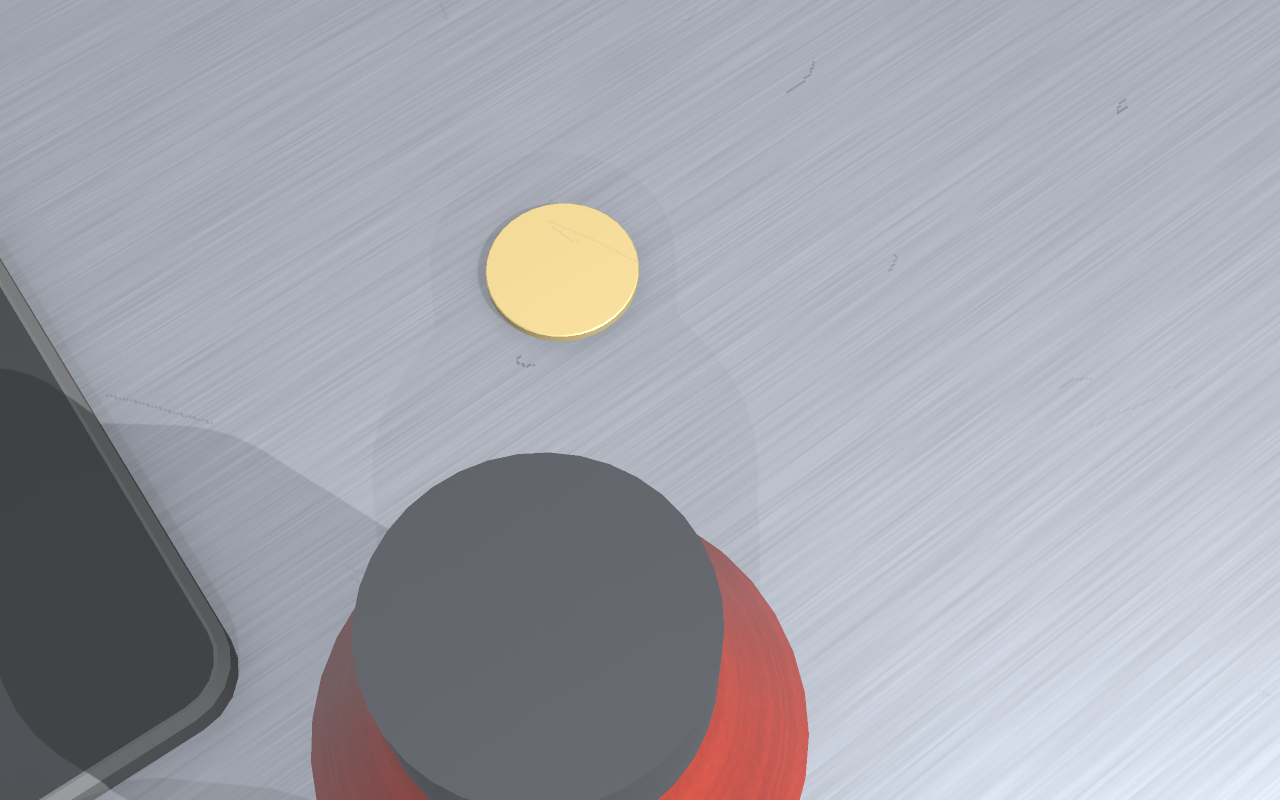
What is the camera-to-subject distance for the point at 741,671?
0.497 ft

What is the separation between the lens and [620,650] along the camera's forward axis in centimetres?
13.2

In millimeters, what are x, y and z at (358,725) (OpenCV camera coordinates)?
(-26, 30, 151)

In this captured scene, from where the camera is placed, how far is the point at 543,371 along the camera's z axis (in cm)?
26.5

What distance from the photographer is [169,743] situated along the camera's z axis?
0.235 meters

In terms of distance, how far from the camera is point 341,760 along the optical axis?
0.154 m

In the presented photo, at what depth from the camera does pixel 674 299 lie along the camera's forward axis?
0.270 metres

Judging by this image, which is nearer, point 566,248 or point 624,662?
point 624,662

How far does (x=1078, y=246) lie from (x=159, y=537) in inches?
6.08

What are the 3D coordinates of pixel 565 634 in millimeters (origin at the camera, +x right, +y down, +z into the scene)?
(-6, 19, 132)

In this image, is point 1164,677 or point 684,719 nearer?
point 684,719

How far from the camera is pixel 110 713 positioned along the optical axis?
0.764 feet

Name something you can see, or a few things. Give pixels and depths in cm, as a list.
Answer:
- coin (562, 272): 27.0 cm

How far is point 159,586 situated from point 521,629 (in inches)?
4.90

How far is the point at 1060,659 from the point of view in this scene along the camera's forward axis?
24.3 cm

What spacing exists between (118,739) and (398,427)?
0.207 feet

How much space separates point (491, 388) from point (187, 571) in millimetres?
55

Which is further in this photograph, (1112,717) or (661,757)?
(1112,717)
